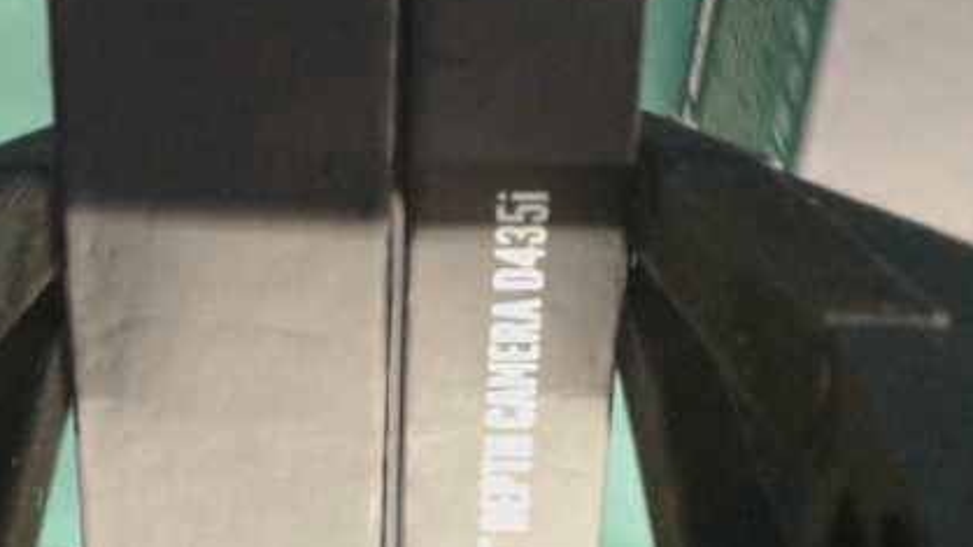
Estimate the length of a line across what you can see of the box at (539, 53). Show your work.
Real span ≈ 1.9 cm
Endpoints: (407, 48), (640, 58)
Span in the image = √((640 − 407)² + (58 − 48)²) = 233 px
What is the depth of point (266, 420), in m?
0.140
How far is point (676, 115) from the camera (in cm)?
32.5
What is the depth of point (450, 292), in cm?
13.4
